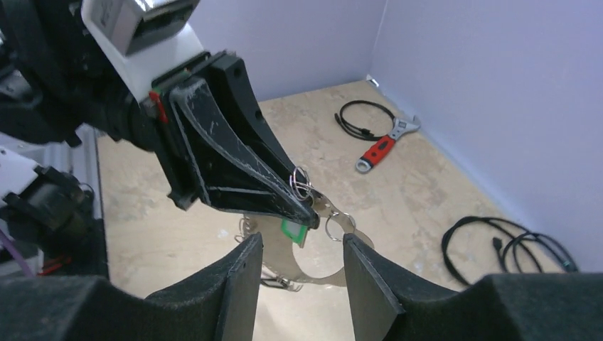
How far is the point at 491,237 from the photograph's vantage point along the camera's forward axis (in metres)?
0.580

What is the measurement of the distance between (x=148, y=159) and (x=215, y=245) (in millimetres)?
256

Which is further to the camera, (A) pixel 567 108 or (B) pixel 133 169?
(B) pixel 133 169

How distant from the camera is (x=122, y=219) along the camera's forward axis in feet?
1.779

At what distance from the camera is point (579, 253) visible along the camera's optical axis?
0.551 m

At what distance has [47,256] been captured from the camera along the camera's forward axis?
470 mm

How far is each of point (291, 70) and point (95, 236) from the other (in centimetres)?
57.5

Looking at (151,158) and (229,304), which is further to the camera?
(151,158)

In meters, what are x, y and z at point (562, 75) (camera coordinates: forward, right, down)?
(0.504, 0.421, -0.164)

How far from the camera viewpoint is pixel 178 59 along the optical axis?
0.187 meters

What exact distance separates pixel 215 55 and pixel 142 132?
7.4 centimetres

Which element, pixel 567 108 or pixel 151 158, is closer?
pixel 567 108

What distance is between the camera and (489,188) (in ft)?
2.189

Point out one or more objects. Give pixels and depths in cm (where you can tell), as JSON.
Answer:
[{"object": "keyring", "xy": [301, 190]}, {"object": "bench", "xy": [427, 178], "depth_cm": 66.9}]

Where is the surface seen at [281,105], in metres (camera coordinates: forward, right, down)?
(0.797, -0.067, -0.178)

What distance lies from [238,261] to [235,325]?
0.019 m

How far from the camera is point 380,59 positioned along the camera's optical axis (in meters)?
0.880

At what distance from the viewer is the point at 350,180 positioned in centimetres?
64.5
